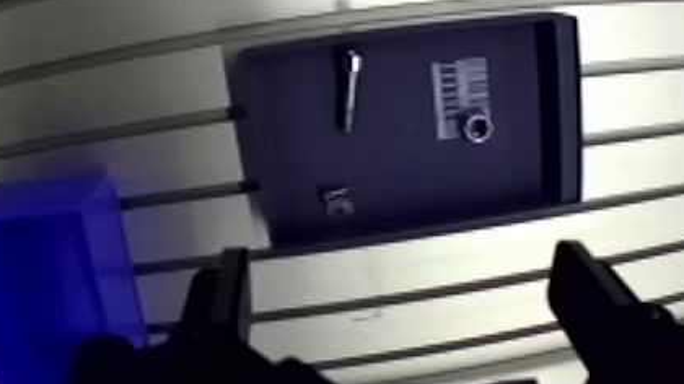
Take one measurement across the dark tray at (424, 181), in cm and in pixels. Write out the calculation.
True span ≈ 22.0 cm
Edge pixels: (241, 150), (579, 107)
Span in pixels = √((579 - 241)² + (150 - 107)²) = 341 px
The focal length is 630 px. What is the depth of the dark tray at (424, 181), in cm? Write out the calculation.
Distance = focal length · true span / span in pixels = 630 · 22.0 / 341 = 40.6 cm
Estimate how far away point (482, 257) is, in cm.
43.1
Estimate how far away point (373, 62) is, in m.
0.379
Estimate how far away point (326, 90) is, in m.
0.384
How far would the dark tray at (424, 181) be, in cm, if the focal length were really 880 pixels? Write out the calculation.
Distance = focal length · true span / span in pixels = 880 · 22.0 / 341 = 56.8 cm
